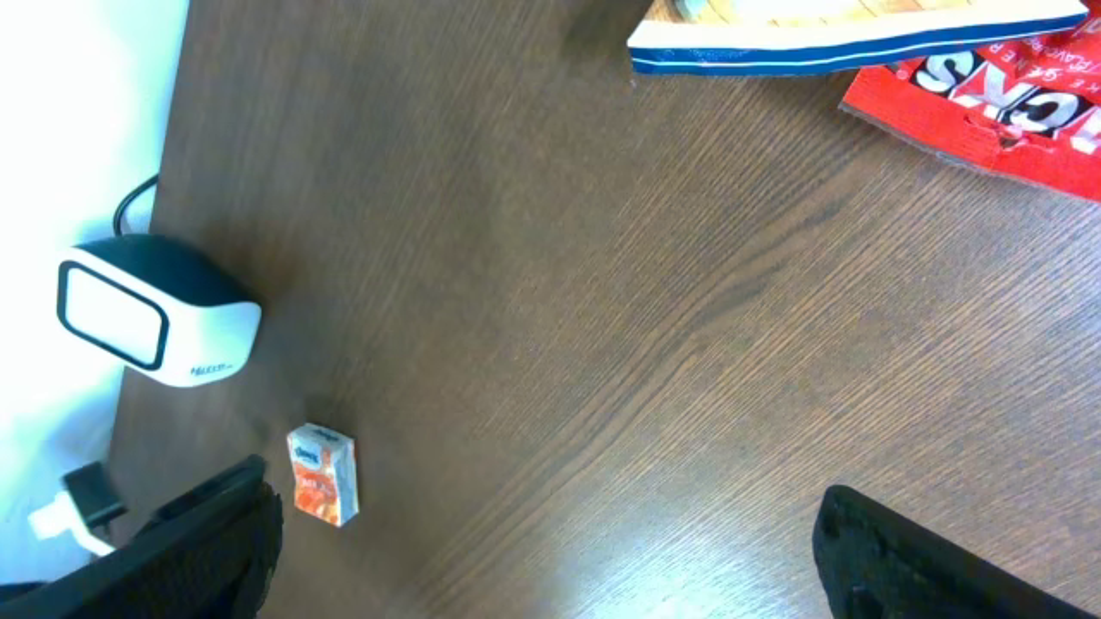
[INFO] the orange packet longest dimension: 85 millimetres.
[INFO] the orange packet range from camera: 451 millimetres.
